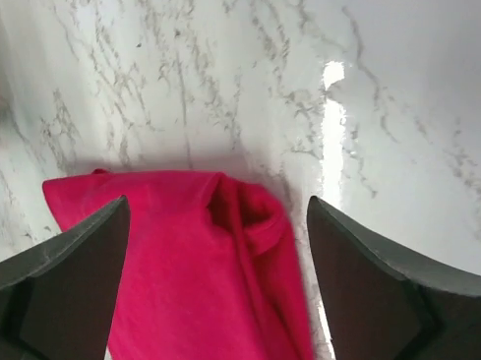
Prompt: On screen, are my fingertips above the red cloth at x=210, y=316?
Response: yes

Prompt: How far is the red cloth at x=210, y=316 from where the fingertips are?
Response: 5.6 in

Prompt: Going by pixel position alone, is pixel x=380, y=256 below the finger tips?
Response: yes

